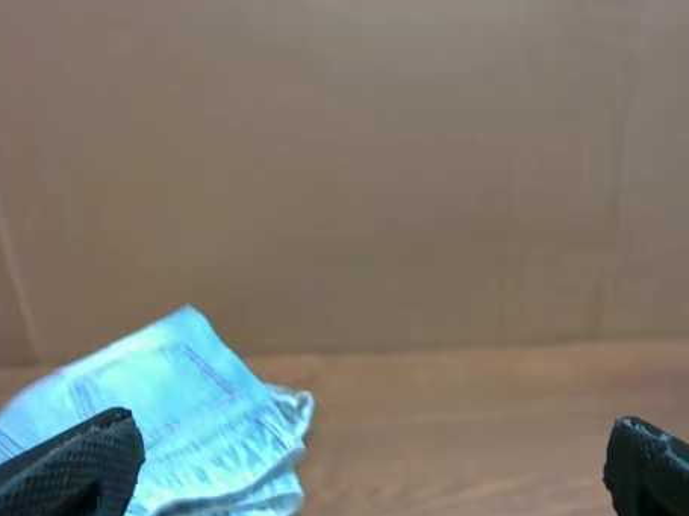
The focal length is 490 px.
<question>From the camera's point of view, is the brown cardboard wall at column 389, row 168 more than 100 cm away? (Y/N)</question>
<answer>N</answer>
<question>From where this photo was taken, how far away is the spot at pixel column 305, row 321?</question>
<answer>approximately 70.3 cm</answer>
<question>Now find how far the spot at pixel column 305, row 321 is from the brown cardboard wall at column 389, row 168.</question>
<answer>approximately 24.6 cm</answer>
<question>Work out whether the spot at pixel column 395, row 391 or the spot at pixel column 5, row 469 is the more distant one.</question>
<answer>the spot at pixel column 395, row 391</answer>
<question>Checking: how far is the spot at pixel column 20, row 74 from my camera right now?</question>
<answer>approximately 61.6 cm</answer>
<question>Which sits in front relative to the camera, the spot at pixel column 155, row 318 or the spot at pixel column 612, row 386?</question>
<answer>the spot at pixel column 612, row 386</answer>
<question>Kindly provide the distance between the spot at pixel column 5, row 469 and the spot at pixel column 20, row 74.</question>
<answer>approximately 69.2 cm</answer>
